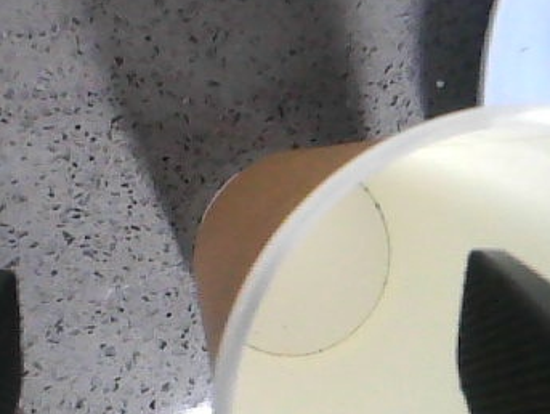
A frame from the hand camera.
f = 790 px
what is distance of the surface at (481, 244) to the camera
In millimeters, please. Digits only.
179
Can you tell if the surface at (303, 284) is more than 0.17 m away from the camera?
Yes.
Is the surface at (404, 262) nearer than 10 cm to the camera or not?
No.
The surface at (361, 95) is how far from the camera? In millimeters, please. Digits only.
235
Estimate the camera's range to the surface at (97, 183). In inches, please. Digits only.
9
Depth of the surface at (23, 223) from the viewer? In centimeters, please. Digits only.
22
